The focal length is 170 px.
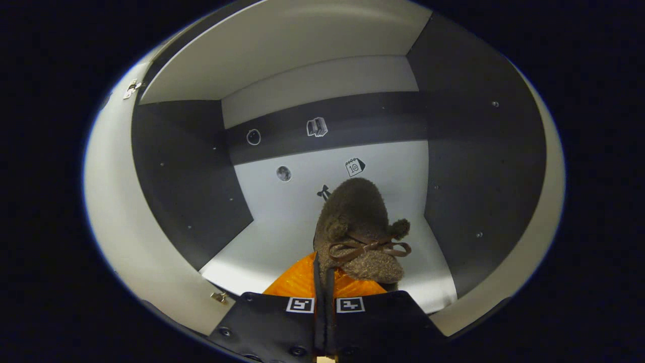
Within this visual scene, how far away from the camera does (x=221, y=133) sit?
0.36 m

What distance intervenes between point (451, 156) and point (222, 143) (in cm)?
51.5

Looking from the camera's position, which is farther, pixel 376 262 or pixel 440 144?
pixel 440 144

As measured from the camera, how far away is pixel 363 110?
28.6 cm

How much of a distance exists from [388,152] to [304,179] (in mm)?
202

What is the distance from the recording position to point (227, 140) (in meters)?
0.38

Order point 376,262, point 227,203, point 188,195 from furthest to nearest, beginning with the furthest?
point 227,203 → point 188,195 → point 376,262

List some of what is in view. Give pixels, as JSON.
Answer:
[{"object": "brown fuzzy shoe", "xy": [359, 227]}]

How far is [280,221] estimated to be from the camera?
0.45 meters

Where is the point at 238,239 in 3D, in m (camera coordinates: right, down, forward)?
(-0.230, 0.167, 0.370)

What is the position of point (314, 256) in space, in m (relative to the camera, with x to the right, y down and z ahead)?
(-0.007, 0.069, 0.125)

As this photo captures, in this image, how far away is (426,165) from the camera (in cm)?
29.5

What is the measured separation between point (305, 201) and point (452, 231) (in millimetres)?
331

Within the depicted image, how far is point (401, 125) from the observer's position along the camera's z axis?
278 millimetres

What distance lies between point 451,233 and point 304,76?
44.9 cm

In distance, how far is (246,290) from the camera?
0.20 meters

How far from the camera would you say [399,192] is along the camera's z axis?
335mm

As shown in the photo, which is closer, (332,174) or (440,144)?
(440,144)
